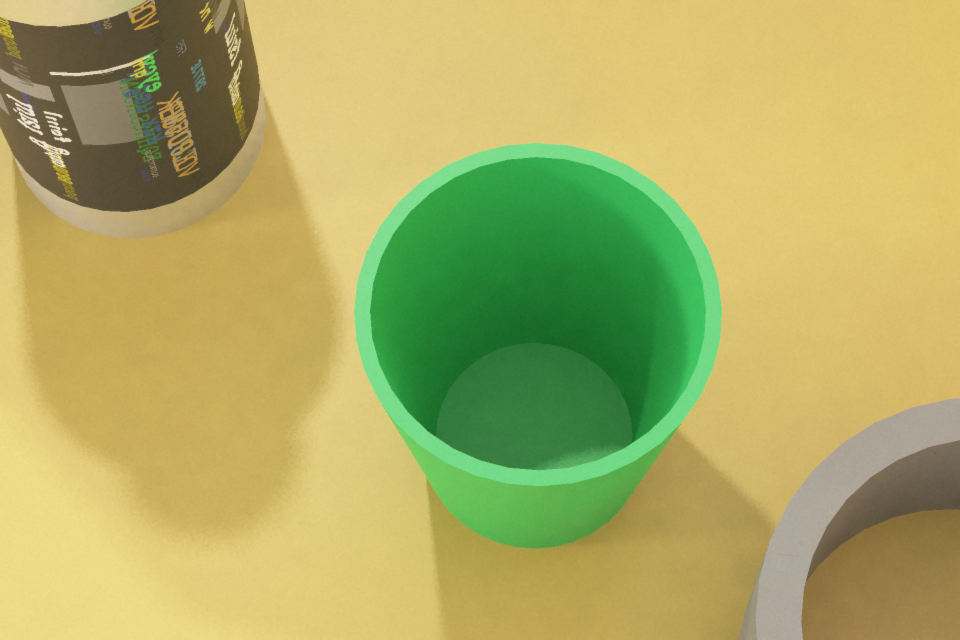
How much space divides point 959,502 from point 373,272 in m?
0.14

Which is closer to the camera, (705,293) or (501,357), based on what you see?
(705,293)

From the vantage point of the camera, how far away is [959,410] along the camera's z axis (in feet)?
1.60

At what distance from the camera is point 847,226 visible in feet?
1.82

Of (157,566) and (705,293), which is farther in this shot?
(157,566)

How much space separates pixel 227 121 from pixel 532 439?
3.69 inches

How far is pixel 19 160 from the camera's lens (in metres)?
0.54

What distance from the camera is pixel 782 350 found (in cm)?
54.5

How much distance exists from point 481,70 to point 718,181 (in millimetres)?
60

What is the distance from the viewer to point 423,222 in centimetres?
48.0

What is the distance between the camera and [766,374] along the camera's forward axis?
0.54 m

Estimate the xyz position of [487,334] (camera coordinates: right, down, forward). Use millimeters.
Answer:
(2, 3, 533)

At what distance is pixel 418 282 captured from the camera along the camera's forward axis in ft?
1.62

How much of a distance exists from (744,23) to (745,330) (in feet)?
0.25

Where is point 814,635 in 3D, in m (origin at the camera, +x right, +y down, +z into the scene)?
(0.070, 0.066, 0.522)

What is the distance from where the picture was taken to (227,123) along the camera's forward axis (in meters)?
0.53

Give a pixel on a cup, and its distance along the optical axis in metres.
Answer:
(537, 335), 0.539 metres

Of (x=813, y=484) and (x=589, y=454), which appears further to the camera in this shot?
(x=589, y=454)
